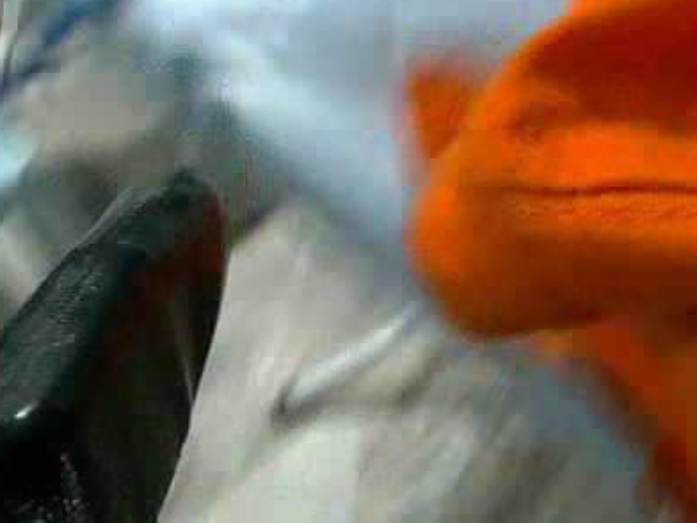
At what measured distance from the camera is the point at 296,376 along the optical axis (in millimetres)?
952

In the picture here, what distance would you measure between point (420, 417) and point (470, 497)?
11.1 centimetres

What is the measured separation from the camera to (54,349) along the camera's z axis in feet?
0.220

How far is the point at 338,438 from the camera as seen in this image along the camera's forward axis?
3.001ft

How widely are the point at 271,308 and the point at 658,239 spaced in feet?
3.077

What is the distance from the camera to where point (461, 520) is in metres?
0.873

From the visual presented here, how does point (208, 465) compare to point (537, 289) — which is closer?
point (537, 289)

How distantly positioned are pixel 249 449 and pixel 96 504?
2.846 ft

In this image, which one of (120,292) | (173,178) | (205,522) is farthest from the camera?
(205,522)

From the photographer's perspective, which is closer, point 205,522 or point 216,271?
point 216,271

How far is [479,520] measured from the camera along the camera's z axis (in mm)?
873

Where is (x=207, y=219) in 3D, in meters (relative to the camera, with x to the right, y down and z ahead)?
(-0.018, -0.005, 0.095)

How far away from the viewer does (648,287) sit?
0.079 metres

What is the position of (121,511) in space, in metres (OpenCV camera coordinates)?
(-0.022, 0.024, 0.074)

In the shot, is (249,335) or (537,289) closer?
(537,289)

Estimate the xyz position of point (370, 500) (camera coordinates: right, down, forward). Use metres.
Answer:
(0.027, 0.282, 0.880)

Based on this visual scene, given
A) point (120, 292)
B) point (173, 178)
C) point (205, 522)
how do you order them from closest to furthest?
point (120, 292) → point (173, 178) → point (205, 522)

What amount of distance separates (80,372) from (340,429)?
0.875 m

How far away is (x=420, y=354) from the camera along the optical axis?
3.182ft

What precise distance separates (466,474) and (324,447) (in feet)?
0.578

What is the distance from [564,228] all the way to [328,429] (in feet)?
2.844

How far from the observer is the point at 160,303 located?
0.261 ft

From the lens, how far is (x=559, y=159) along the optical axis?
3.23 inches
